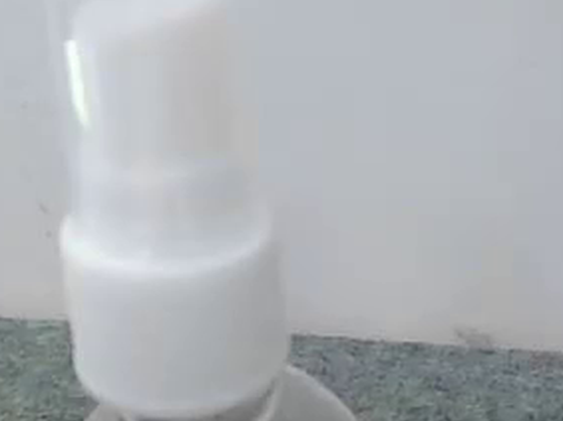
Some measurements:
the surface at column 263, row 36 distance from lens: 0.410 metres.
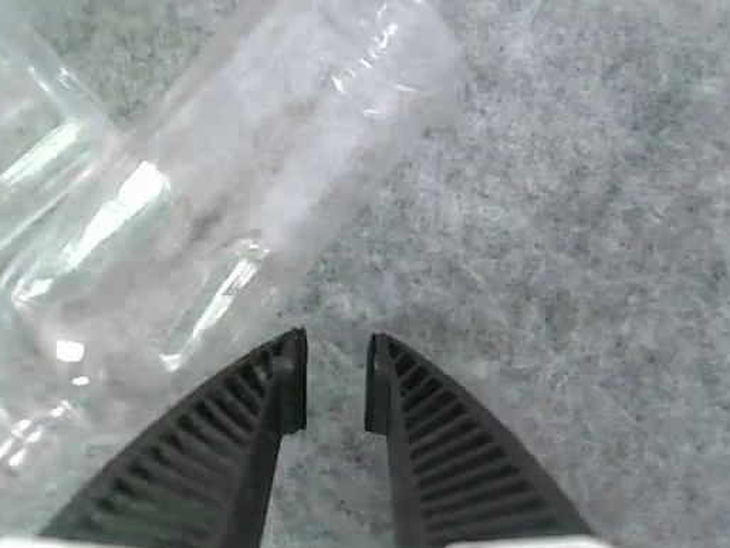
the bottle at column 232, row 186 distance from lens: 0.143 metres.
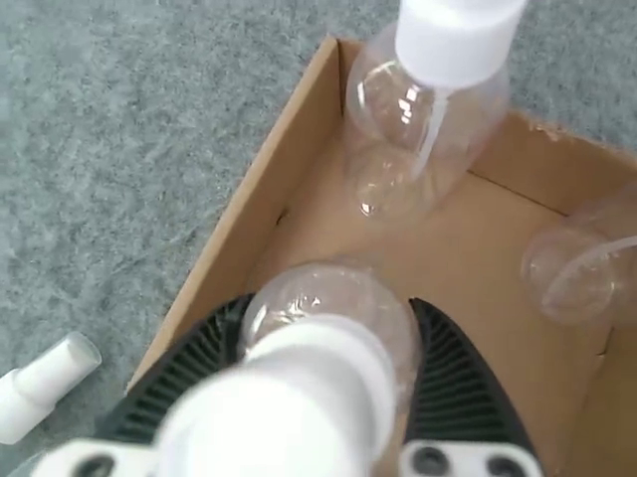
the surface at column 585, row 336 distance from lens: 0.195 metres.
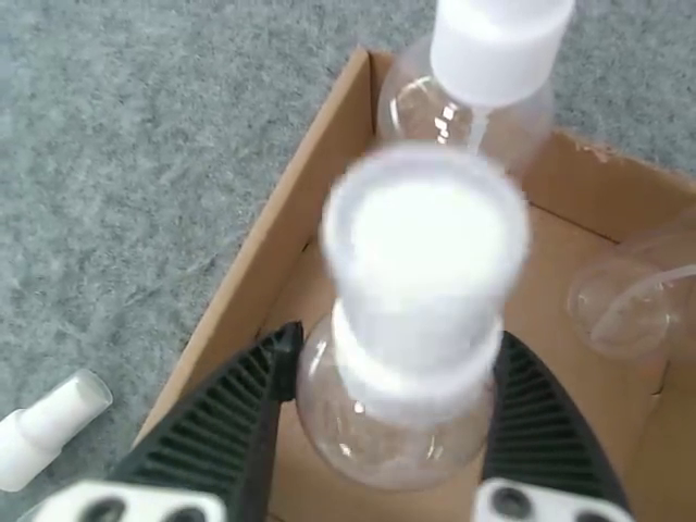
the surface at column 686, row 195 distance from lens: 0.178 metres.
